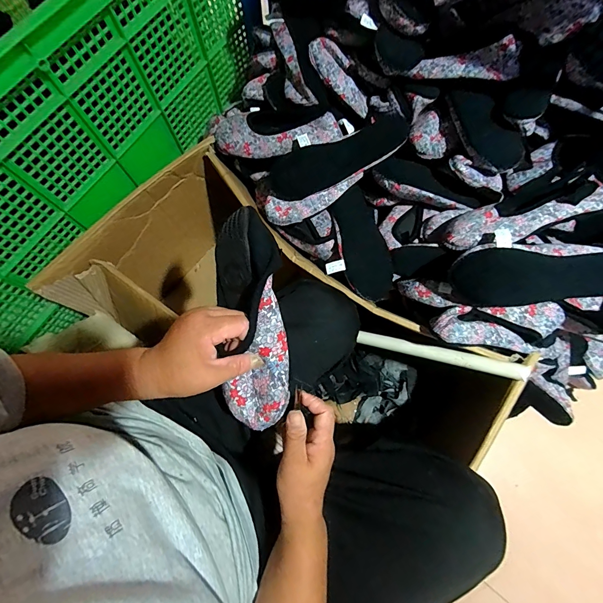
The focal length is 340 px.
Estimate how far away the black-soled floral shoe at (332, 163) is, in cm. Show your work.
Edges: (259, 205), (408, 131)
Real size across the view ≈ 31.5 cm
Size in pixels = √((408 − 259)² + (205 − 131)²) = 166 px
Depth = focal length × real size ÷ size in pixels = 340 × 31.5 ÷ 166 = 64.5 cm
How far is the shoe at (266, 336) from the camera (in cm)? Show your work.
Edges: (245, 207), (259, 430)
Real size across the view ≈ 24.7 cm
Size in pixels = √((259 − 245)² + (430 − 207)²) = 223 px
Depth = focal length × real size ÷ size in pixels = 340 × 24.7 ÷ 223 = 37.7 cm
